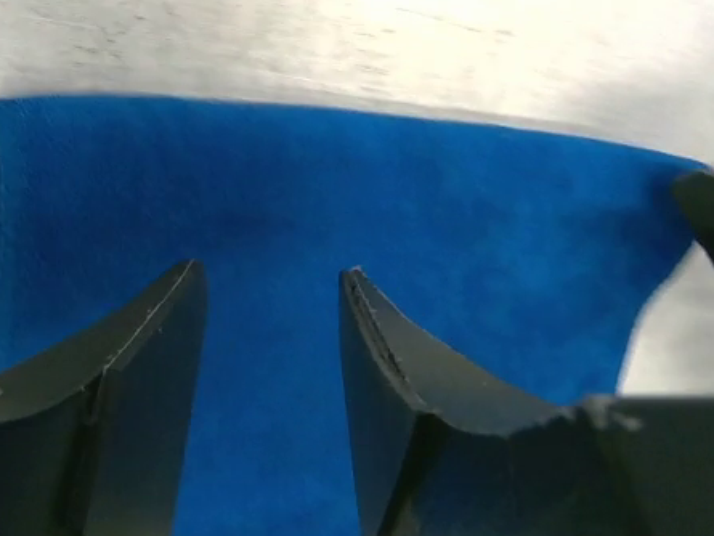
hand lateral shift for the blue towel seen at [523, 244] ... 3.7 in to the right
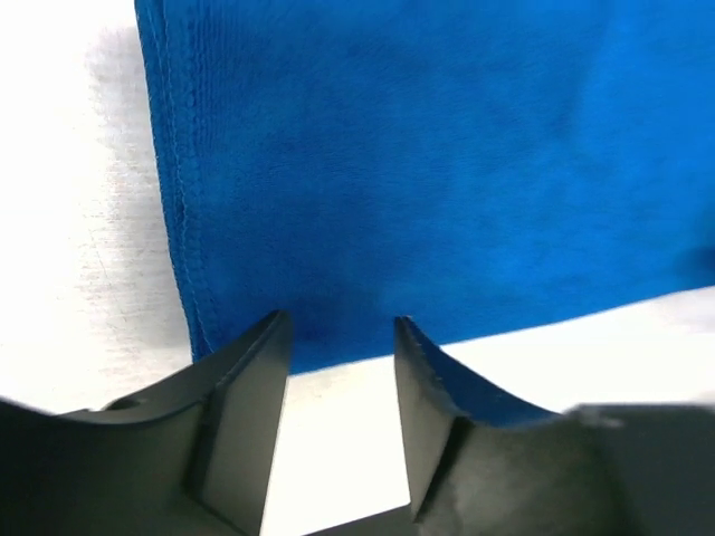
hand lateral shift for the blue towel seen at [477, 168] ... 2.0 in to the right
